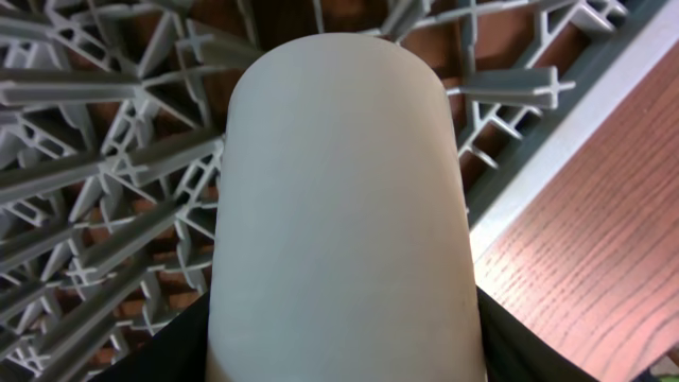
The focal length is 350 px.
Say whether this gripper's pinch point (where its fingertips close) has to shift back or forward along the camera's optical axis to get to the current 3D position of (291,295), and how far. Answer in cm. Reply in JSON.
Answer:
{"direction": "back", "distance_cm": 2.7}

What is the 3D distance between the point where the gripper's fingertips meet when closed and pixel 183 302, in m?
0.19

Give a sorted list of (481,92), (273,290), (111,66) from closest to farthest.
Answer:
(273,290), (481,92), (111,66)

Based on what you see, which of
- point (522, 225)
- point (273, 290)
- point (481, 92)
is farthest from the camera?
point (522, 225)

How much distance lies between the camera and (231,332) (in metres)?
0.07

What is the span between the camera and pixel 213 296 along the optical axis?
0.08m

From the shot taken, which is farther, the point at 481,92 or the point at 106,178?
the point at 106,178

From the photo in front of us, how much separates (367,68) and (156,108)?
0.550 feet

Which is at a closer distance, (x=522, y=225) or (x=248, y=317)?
(x=248, y=317)

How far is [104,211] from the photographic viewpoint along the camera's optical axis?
0.679 feet

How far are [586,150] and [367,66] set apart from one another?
0.19 meters

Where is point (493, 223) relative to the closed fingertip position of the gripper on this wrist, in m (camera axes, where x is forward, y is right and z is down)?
(0.098, 0.089, -0.016)

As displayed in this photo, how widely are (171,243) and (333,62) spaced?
192mm

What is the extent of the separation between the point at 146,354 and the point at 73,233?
0.685ft

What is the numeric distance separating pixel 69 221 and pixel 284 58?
0.692 feet

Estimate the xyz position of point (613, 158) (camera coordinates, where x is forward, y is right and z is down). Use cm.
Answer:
(20.9, 17.0, -1.9)

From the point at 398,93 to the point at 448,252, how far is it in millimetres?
41

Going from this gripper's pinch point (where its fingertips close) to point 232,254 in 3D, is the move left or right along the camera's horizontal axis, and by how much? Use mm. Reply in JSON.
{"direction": "left", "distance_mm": 24}

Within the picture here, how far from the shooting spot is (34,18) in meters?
0.18

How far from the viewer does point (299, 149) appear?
79 millimetres

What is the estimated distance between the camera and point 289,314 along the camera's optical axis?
67 mm

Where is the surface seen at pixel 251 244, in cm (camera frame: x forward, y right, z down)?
(7.6, -1.8, 1.2)

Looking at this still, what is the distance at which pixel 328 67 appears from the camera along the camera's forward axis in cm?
8.6

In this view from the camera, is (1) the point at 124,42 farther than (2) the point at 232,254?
Yes

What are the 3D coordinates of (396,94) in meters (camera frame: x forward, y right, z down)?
(0.086, 0.015, -0.024)

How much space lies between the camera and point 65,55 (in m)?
0.20

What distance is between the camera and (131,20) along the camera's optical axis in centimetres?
19.2
